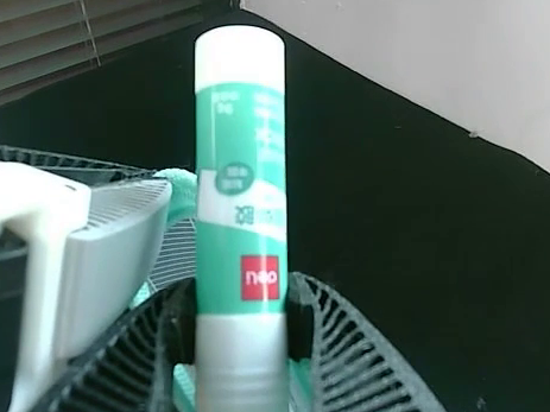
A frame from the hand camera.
- Compare the depth of point (334, 357) and point (200, 338); which is closer to the camera?
- Point (334, 357) is closer to the camera.
- Along the viewing direction, how far away is point (539, 215)? Report lengths in inches. Round it.
- Close to 20 inches.
- Quick check: how far is point (334, 357) from point (92, 361)? Report lengths in inches. Round it.
- Looks like 2 inches.
- camera to point (239, 252) longer than camera to point (399, 37)? (yes/no)
- No
- Need to know the nearer one: point (92, 361) or point (90, 51).
- Point (92, 361) is nearer the lens.
- Point (200, 338) is how far from point (399, 37)? Report lengths in inches. Round it.
- Looks like 22 inches.
